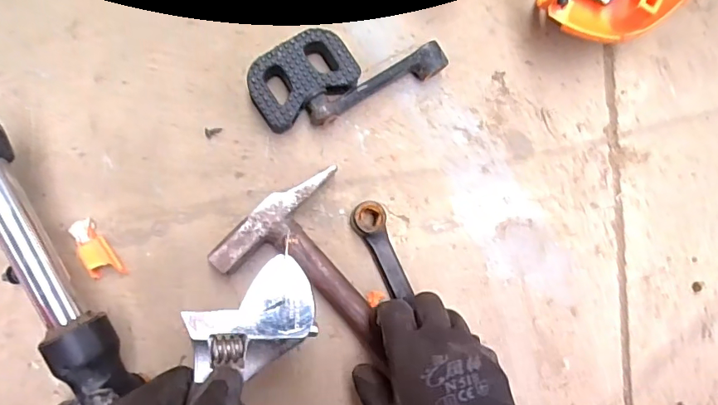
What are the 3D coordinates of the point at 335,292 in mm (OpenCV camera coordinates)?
(-19, 71, 383)

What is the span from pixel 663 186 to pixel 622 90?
97mm

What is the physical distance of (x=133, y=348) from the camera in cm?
38.1

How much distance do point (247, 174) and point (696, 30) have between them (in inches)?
17.69

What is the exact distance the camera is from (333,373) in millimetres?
394

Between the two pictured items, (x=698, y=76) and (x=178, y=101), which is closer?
(x=178, y=101)

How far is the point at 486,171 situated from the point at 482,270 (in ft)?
0.286

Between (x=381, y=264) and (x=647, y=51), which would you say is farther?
(x=647, y=51)

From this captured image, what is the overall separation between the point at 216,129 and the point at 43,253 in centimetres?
15.5

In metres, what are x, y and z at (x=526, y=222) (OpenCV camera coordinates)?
(0.149, 0.018, 0.427)

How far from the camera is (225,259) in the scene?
14.63 inches

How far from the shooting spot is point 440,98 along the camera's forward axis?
1.413 ft

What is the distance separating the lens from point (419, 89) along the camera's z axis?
0.428 metres

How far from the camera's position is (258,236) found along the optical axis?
1.242ft

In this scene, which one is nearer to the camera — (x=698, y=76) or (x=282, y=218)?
(x=282, y=218)

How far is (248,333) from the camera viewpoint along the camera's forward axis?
298 mm

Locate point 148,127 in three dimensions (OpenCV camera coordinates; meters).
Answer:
(-0.174, -0.062, 0.400)

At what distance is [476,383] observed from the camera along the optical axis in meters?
0.300

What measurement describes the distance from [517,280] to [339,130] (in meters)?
0.202

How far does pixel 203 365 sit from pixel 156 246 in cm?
13.5

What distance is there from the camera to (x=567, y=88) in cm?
44.5
